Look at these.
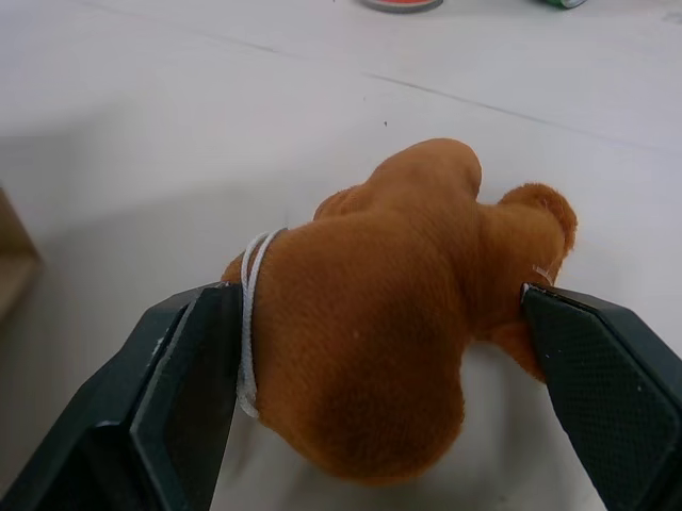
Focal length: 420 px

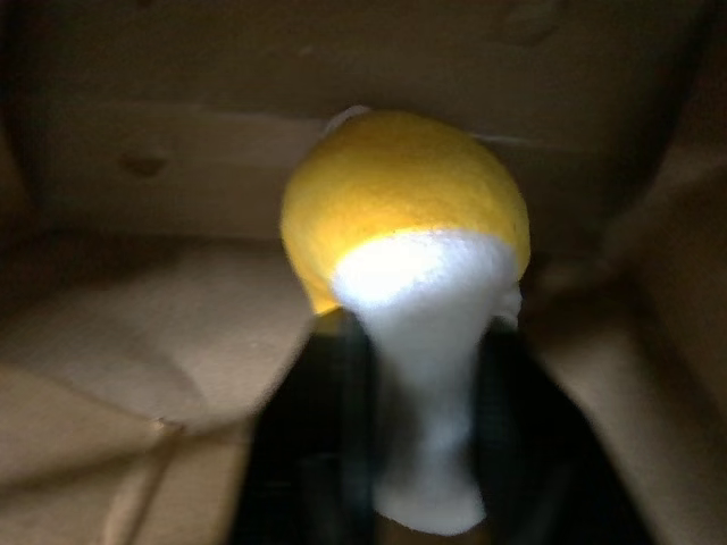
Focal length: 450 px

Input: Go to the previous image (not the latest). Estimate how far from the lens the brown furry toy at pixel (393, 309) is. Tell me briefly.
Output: Its depth is about 8.1 cm.
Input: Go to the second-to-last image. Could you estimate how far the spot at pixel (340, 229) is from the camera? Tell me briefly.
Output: Approximately 9.1 cm.
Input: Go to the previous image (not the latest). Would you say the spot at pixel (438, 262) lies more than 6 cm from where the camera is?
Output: Yep.
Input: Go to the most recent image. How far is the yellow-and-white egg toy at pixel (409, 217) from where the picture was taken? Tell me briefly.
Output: Approximately 6.8 cm.
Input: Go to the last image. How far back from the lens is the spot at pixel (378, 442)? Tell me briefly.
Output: It's roughly 7.4 cm from the lens.
